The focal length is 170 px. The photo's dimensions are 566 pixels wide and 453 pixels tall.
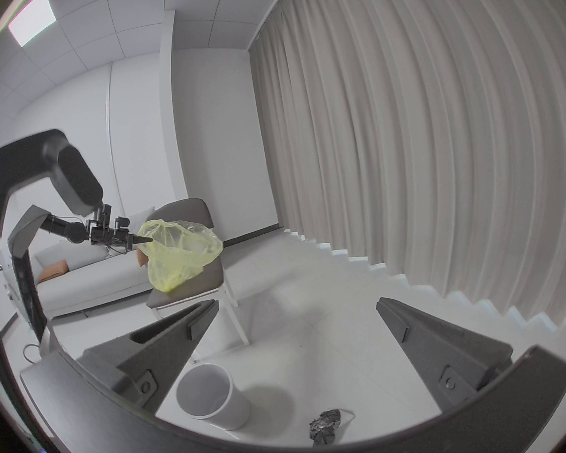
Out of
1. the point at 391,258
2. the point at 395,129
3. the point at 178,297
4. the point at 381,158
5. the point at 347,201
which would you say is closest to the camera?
the point at 178,297

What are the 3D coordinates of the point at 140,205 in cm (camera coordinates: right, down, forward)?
(-177.4, -22.9, 179.0)

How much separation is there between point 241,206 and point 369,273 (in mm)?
1878

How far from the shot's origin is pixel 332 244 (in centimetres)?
161.9

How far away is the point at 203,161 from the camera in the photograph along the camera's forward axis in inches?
82.69

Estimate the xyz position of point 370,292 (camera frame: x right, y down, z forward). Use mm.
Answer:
(570, 443, 1013)

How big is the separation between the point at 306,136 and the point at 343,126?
479 millimetres

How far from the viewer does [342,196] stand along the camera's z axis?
1332 millimetres

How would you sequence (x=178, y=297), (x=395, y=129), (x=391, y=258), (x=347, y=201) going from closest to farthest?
1. (x=178, y=297)
2. (x=395, y=129)
3. (x=391, y=258)
4. (x=347, y=201)

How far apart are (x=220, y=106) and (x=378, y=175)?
2254 millimetres

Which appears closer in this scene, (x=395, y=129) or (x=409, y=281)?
(x=395, y=129)

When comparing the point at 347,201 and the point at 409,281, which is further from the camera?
the point at 347,201

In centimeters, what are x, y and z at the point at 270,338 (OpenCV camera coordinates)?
(-7.6, 62.7, 87.9)

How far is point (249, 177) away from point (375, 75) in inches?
77.90

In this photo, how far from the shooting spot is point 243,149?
2.279m

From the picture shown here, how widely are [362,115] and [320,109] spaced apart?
46.1 centimetres

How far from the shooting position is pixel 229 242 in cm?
247.1

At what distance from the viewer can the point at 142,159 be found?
169.9cm

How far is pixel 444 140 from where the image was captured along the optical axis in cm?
56.5

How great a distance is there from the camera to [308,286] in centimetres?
124.7

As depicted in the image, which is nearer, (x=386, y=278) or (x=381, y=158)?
(x=381, y=158)

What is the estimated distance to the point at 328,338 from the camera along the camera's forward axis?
793mm

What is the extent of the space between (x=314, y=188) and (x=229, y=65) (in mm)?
2301
